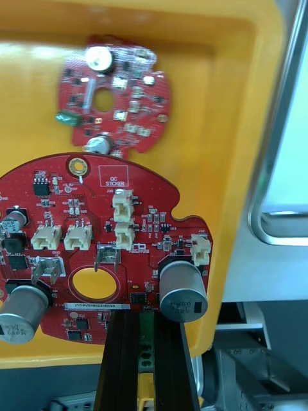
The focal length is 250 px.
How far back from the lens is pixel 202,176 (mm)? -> 234 mm
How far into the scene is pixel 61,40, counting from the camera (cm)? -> 18.8 cm
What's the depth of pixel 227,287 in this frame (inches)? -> 12.4 in
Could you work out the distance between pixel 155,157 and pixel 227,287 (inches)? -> 7.7 in
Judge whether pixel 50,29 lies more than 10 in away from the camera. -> nope
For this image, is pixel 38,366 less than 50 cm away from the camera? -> yep
